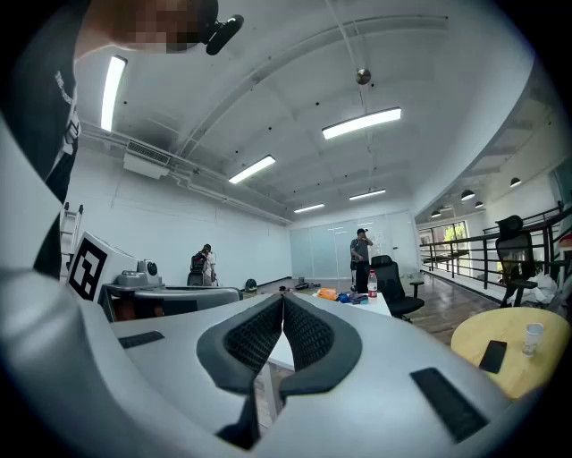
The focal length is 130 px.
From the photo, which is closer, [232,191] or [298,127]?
[298,127]

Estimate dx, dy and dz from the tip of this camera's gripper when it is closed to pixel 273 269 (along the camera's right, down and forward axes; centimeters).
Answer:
(-40.1, 179.0, 535.5)

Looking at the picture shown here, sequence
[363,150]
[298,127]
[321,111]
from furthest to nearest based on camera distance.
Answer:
[363,150], [298,127], [321,111]

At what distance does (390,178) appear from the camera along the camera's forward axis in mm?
4173

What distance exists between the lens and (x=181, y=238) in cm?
288.9

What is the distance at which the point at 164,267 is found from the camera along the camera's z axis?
93.90 inches

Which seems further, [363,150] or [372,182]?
[372,182]

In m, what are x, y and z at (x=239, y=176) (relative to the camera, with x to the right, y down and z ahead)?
(-0.983, -1.081, 2.796)

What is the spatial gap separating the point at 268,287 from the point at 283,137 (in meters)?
4.679

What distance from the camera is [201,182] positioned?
3.145 m

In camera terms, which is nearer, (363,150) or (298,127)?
(298,127)

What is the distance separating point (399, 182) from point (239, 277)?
691.6 cm

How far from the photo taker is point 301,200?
615.8 cm

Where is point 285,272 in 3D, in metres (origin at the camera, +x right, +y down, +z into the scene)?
(0.086, 2.167, 6.041)

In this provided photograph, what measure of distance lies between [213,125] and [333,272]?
593.6 cm

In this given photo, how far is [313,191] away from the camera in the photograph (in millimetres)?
5243

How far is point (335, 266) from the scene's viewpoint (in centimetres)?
516.4

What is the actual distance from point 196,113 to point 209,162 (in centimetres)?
168.8

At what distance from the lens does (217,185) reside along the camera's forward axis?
3.565 m

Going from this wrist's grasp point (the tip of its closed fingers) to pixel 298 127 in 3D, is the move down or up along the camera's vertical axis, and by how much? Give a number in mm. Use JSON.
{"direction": "up", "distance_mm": 2191}

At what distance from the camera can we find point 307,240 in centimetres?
608.5

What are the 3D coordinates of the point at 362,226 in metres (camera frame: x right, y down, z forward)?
(3.137, 0.044, 4.921)

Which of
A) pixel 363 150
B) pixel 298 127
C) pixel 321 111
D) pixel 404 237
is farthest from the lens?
pixel 404 237

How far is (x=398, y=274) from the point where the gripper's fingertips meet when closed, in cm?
234.9

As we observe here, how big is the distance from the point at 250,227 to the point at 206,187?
7.115ft

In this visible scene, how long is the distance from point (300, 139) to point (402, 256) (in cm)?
515.9

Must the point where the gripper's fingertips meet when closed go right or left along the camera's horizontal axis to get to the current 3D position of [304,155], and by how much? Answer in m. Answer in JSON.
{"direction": "right", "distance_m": 0.580}
